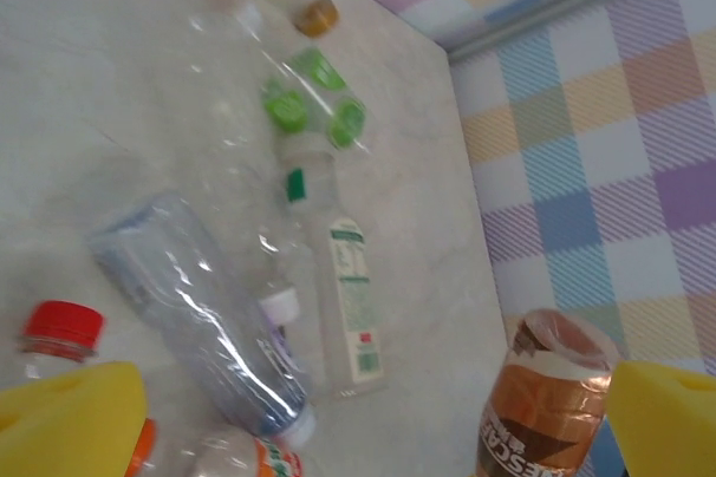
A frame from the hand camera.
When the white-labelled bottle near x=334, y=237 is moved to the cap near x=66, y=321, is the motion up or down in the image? down
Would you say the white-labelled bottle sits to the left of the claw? yes
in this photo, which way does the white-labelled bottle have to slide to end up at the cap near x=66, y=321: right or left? left
